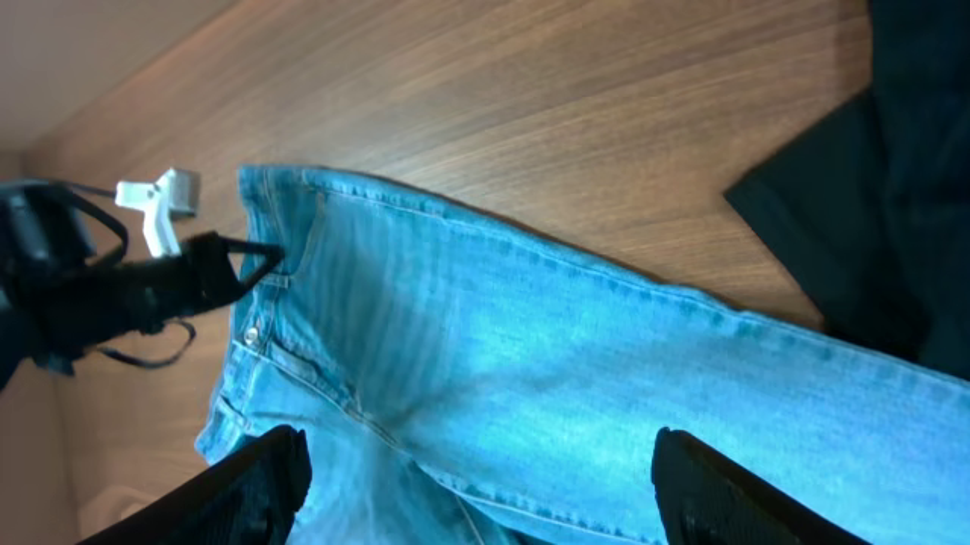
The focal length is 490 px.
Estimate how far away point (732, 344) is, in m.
0.324
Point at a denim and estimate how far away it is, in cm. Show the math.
Location: (479, 362)
Opposite edges: (226, 355), (882, 355)
Size in the image = 882 - 226 = 656 px
Real size ≈ 57.6 cm
Distance from the camera = focal length · real size / size in the image = 490 · 57.6 / 656 = 43.0 cm
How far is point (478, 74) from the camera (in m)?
0.402
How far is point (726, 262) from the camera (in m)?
0.324
